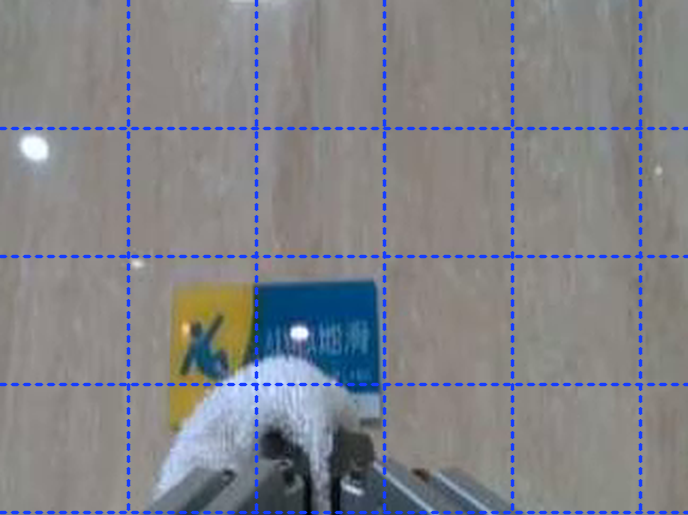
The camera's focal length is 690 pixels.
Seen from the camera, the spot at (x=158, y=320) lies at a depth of 38.5 cm.
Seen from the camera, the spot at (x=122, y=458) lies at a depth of 36.8 cm.
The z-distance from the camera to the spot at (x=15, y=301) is 39.3 cm.
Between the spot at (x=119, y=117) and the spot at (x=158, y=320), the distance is 10.4 cm.
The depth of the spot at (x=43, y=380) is 38.1 cm.
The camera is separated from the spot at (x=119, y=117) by 41.6 cm.
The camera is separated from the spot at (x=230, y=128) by 41.0 cm.
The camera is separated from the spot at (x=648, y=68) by 40.2 cm.
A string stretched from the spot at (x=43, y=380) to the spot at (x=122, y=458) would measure 6.1 cm.
